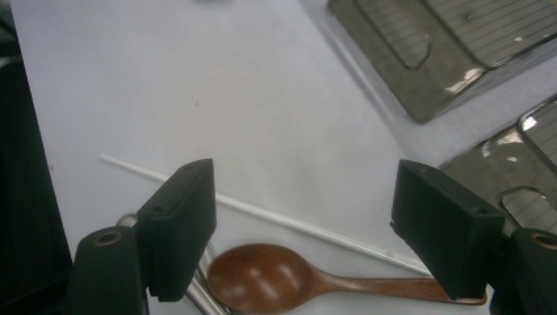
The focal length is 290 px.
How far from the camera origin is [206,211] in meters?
0.089

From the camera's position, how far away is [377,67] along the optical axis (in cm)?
24.8

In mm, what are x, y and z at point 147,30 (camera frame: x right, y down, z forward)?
(-114, -113, 249)

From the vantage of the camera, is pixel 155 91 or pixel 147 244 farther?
pixel 155 91

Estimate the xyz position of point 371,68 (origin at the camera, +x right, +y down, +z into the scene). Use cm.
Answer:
(8.4, -8.1, 25.5)

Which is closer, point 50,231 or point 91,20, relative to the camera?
point 50,231

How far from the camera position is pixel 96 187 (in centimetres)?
20.0

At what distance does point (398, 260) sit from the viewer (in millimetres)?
201

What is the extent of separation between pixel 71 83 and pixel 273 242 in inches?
7.97

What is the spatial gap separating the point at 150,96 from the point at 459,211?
0.737 ft

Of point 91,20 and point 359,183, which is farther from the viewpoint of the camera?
point 91,20

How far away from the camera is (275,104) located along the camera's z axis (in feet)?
0.772

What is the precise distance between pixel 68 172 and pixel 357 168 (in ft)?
0.697

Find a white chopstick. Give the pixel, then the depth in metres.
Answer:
(263, 211), 0.205 metres

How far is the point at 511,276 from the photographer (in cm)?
6.1

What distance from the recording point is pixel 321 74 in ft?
0.818

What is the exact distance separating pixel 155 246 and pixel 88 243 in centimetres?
1.4

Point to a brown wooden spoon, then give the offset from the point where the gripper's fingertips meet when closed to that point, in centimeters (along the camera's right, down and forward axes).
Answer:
[296,278], offset (0.2, 6.6, 6.4)

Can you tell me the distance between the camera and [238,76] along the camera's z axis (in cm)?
24.1
